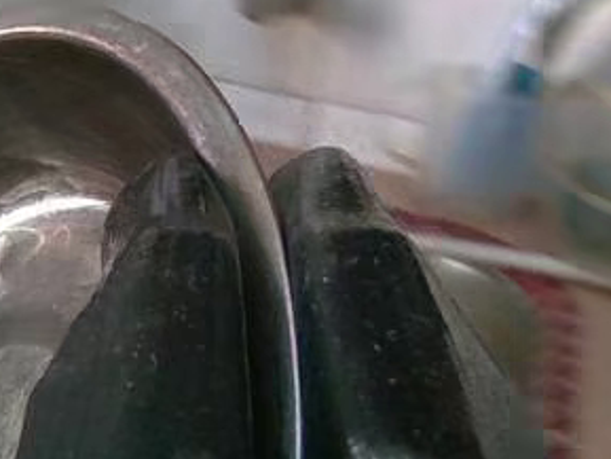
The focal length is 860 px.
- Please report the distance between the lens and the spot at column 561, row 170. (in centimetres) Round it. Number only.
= 44
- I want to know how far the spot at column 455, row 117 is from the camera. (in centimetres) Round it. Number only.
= 48
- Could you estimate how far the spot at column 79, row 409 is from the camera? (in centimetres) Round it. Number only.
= 6
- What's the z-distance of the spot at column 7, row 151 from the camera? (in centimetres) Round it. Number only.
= 16
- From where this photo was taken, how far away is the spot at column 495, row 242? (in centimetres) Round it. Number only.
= 48
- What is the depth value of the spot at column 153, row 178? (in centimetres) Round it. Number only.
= 9
